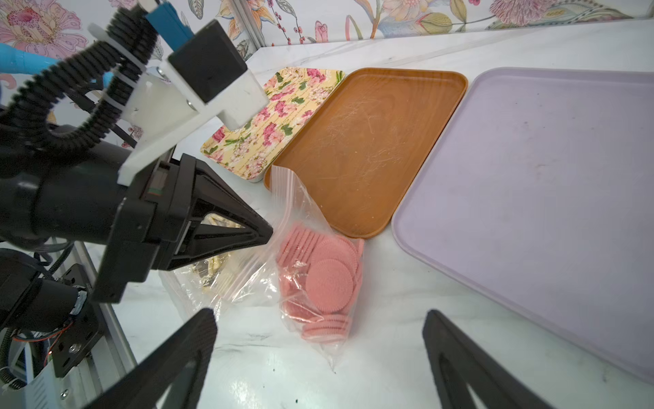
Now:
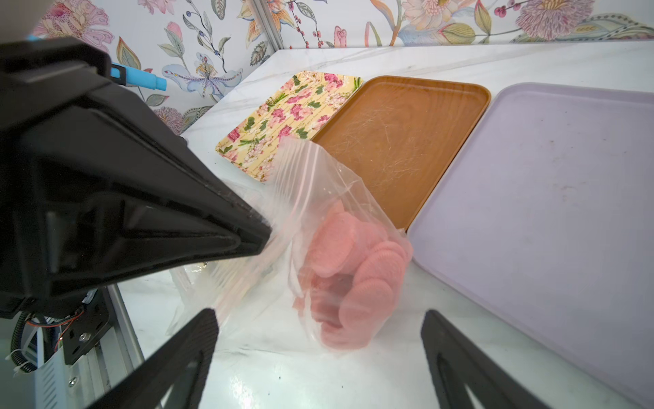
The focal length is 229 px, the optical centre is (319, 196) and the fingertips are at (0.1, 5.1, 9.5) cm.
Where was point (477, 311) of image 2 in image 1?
[460, 289]
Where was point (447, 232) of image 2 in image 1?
[430, 216]
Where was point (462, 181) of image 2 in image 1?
[443, 166]
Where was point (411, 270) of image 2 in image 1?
[398, 255]
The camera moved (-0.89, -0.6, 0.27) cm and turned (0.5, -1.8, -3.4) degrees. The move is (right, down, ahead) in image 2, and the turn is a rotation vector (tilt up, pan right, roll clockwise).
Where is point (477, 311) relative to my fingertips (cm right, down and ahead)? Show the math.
Same point in image 1: (460, 289)
Lens distortion: small
Without the rotation = (460, 289) rotated by (-0.5, 1.8, 3.4) degrees = (465, 302)
Shift in x = 465 - 477 = -12 px
Pixels from centre = 465 - 319 = 146 px
Depth = (focal length × move right - pixels from centre × move ahead) / shift = (229 × (-0.89) - 146 × 0.27) / (-12) = (-203.81 - 39.42) / (-12) = -243.23 / (-12) = 20.3 cm
Right of the camera ≈ 14.1 cm
Down from the camera ≈ 9.6 cm
Offset = (right, down, depth) - fingertips = (14.1, 9.6, 20.3) - (0.1, 5.1, 9.5) = (14.0, 4.5, 10.8) cm
Between the fingers? no
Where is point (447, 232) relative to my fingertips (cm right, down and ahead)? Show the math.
Same point in image 1: (430, 216)
Lens distortion: small
Without the rotation = (430, 216) rotated by (-0.5, 1.8, 3.4) degrees = (438, 225)
Shift in x = 438 - 447 = -9 px, too small to triangulate
Depth by eye ≈ 25.4 cm
Right of the camera ≈ 14.2 cm
Down from the camera ≈ 3.8 cm
Offset = (right, down, depth) - fingertips = (14.2, 3.8, 25.4) - (0.1, 5.1, 9.5) = (14.1, -1.3, 15.9) cm
Between the fingers? no
